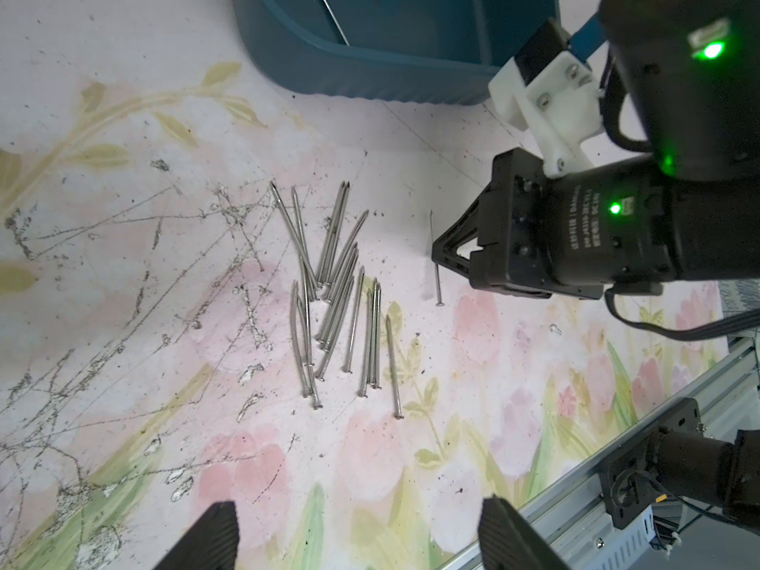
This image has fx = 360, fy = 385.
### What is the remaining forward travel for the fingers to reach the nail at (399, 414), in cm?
15.6 centimeters

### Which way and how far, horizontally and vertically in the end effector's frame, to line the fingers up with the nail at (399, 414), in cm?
right: 3.2 centimeters, down: 10.3 centimeters

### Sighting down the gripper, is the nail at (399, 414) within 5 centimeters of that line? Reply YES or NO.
NO

